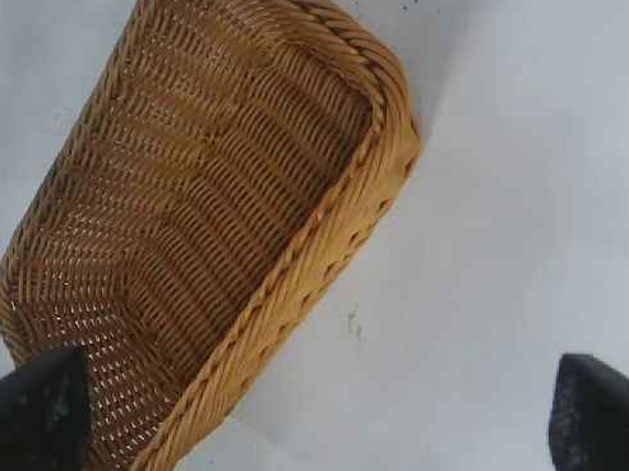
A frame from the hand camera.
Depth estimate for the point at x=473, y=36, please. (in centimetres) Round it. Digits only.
33
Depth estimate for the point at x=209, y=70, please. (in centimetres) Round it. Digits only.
39
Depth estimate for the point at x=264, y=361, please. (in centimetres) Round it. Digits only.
36
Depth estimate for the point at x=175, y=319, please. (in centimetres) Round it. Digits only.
42
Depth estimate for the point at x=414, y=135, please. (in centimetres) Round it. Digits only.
31
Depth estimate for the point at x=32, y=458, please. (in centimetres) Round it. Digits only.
10
